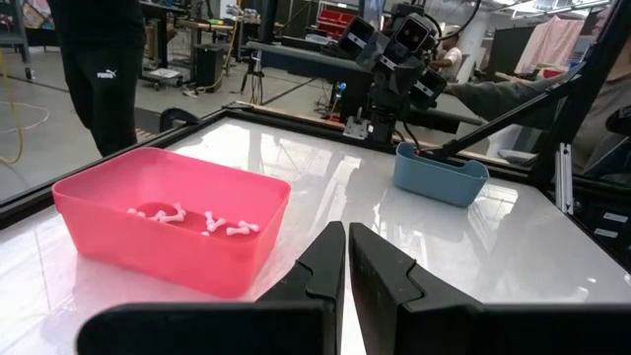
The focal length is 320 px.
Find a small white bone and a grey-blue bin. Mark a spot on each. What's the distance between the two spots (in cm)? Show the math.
Small white bone: at (231, 231), depth ≈ 35.2 cm
Grey-blue bin: at (446, 182), depth ≈ 51.6 cm
Gap in the image plane ≈ 30.7 cm
Depth gap = 51.6 − 35.2 = 16.4 cm
Distance = √(gap in the image plane² + depth gap²) = √(30.7² + 16.4²) = 34.8 cm
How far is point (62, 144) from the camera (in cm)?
227.4
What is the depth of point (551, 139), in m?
0.66
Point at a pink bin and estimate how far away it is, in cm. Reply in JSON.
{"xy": [150, 178], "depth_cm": 37.1}
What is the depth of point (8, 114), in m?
2.54
